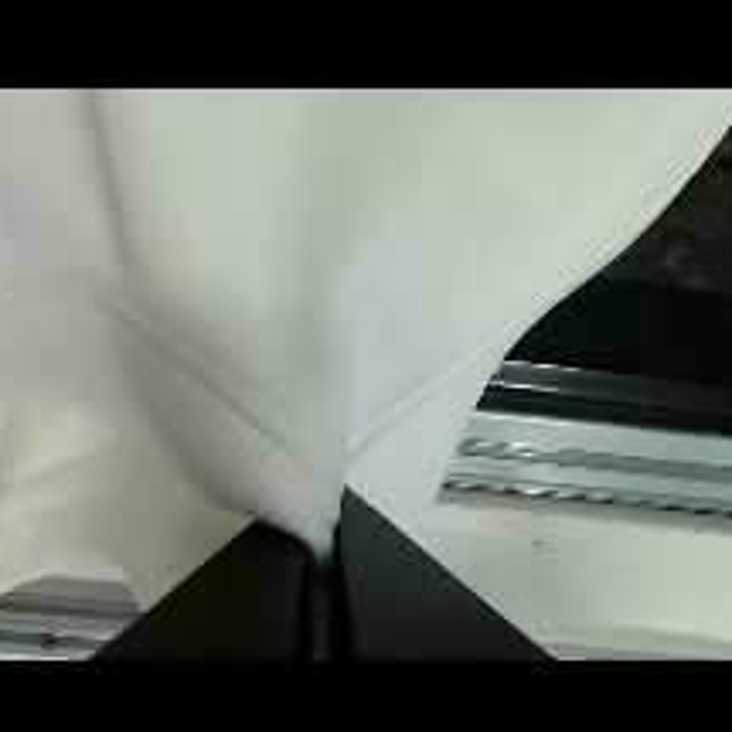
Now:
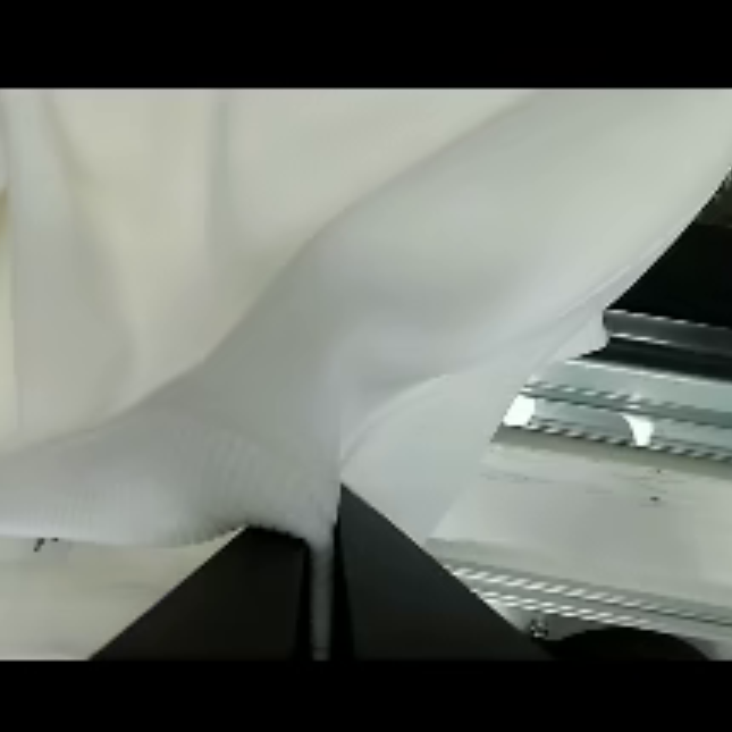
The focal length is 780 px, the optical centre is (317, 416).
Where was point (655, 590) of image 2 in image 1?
[545, 636]
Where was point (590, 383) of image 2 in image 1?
[473, 428]
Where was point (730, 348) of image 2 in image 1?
[599, 392]
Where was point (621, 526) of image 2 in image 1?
[509, 572]
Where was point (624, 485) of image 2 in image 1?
[510, 530]
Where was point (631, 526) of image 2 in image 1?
[519, 571]
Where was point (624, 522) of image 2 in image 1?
[512, 568]
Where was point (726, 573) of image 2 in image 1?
[610, 615]
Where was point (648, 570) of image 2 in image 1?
[537, 616]
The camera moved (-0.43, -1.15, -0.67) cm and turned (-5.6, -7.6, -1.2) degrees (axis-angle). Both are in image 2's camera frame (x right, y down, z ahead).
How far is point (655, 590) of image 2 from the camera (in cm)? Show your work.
Same point in image 1: (545, 636)
Lens distortion: small
Corrected for the turn = (545, 636) rotated by (5.6, 7.6, 1.2) degrees = (652, 570)
Parallax in y = 570 - 590 = -20 px
Pixels from centre = 570 - 416 = 154 px
Depth = (focal length * move down - pixels from centre * move ahead) / parallax = (780 * (-1.15) - 154 * (-0.67)) / (-20) = (-897 - (-103.18)) / (-20) = -793.82 / (-20) = 39.7 cm
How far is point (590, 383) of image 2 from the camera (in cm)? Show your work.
Same point in image 1: (473, 428)
Lens distortion: small
Corrected for the turn = (473, 428) rotated by (5.6, 7.6, 1.2) degrees = (585, 355)
Parallax in y = 355 - 383 = -28 px
Pixels from centre = 355 - 416 = -61 px
Depth = (focal length * move down - pixels from centre * move ahead) / parallax = (780 * (-1.15) - (-61) * (-0.67)) / (-28) = (-897 - 40.87) / (-28) = -937.87 / (-28) = 33.5 cm
